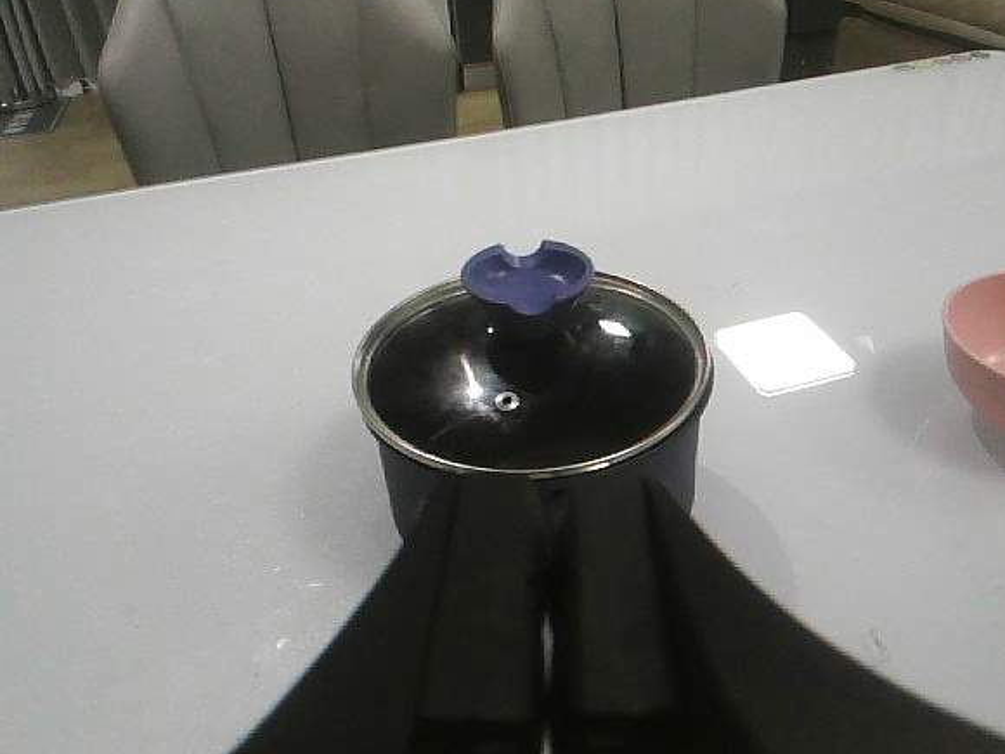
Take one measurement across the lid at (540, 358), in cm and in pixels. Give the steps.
Actual size ≈ 17.1 cm
Endpoints: (356, 358), (707, 358)
Size in the image = 707 - 356 = 351 px
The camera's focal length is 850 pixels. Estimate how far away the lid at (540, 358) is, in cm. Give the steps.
Distance from the camera = focal length × actual size / size in the image = 850 × 17.1 / 351 = 41.4 cm
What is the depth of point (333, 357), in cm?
57.2
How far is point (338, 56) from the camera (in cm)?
124.3
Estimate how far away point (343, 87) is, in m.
1.26
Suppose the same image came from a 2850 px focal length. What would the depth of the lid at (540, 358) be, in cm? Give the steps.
Distance from the camera = focal length × actual size / size in the image = 2850 × 17.1 / 351 = 138.8 cm
